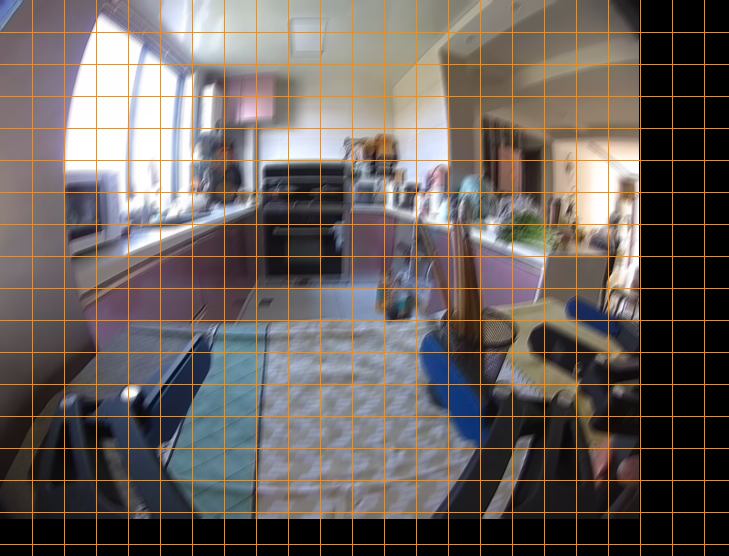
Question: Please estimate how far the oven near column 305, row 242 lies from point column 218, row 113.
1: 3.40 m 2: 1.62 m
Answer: 2: 1.62 m

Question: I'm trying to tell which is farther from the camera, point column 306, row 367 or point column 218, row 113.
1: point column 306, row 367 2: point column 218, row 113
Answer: 2: point column 218, row 113

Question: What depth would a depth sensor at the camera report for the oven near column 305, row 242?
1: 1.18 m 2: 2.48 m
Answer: 2: 2.48 m

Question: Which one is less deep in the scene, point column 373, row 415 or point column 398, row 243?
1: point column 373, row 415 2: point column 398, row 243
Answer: 1: point column 373, row 415

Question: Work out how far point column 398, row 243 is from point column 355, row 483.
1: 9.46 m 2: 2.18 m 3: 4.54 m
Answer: 2: 2.18 m

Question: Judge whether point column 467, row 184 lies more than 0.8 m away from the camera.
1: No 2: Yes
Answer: 2: Yes

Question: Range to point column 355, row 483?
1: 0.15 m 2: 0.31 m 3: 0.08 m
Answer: 1: 0.15 m

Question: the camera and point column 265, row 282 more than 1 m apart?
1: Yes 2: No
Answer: 1: Yes

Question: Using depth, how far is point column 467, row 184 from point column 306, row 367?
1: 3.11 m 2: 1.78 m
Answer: 2: 1.78 m

